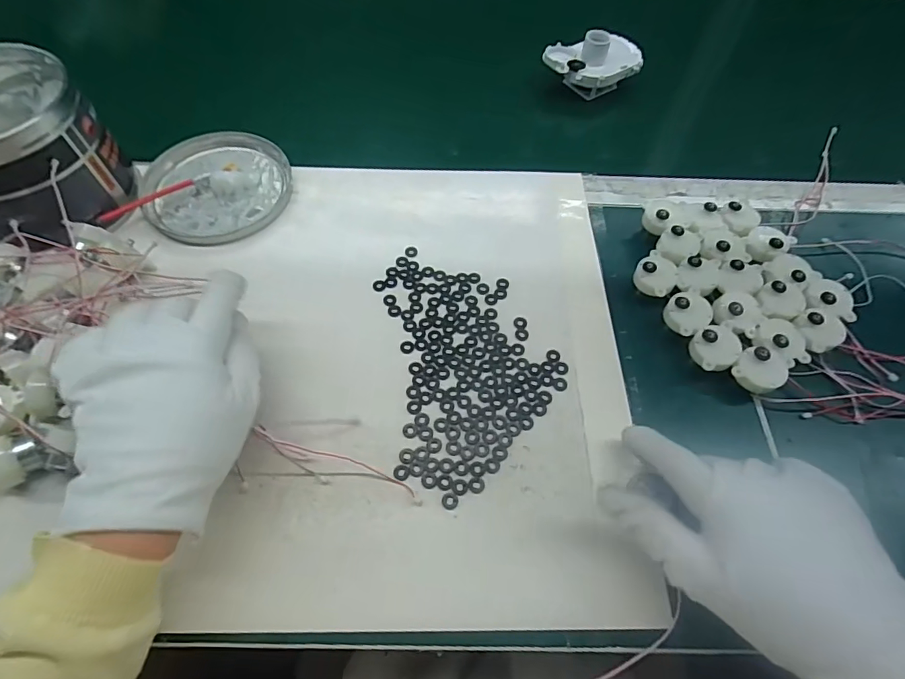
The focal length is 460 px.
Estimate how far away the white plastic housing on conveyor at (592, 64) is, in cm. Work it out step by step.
Edges: (562, 81), (638, 46)
True size ≈ 9.2 cm
Apparent size = √((638 - 562)² + (81 - 46)²) = 84 px
Depth = focal length × true size / apparent size = 460 × 9.2 / 84 = 50.4 cm
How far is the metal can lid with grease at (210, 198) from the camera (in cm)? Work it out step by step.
Edges: (140, 189), (292, 189)
True size ≈ 14.2 cm
Apparent size = 292 - 140 = 152 px
Depth = focal length × true size / apparent size = 460 × 14.2 / 152 = 43.0 cm
